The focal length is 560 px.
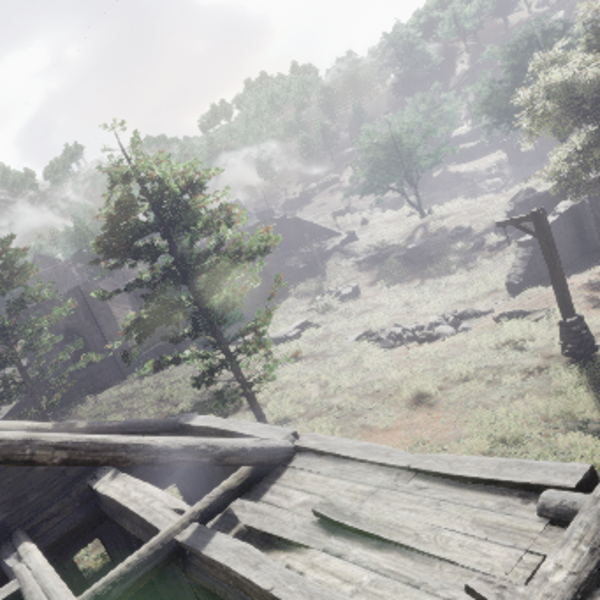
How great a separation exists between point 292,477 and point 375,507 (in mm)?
1819

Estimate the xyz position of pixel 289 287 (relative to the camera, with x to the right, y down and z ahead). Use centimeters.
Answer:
(-113, -73, 4565)

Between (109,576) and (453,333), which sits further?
(453,333)

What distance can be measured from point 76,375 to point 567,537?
106 ft

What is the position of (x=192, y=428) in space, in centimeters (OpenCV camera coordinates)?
(-238, 285, 1189)

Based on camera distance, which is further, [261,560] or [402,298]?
[402,298]

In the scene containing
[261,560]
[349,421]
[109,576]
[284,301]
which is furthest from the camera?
[284,301]

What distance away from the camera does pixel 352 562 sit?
5.98m

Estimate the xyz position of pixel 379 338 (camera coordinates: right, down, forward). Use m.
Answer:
(3.50, 1.98, 27.28)

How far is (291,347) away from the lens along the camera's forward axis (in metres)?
29.3

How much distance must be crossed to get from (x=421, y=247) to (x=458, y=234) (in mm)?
4959

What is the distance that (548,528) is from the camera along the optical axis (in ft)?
18.2

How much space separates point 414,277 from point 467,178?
50740 mm

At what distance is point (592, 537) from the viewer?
16.8 ft

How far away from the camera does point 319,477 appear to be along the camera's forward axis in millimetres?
7975

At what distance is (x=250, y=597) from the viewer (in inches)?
249

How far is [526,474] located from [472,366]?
14246 millimetres

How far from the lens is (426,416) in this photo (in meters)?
18.6

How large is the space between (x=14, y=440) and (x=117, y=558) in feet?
21.5

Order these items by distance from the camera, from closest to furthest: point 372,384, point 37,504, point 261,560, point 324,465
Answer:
point 261,560 → point 324,465 → point 37,504 → point 372,384

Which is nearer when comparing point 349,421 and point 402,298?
point 349,421

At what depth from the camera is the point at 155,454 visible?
7.39 metres

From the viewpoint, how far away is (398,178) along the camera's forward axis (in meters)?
52.5
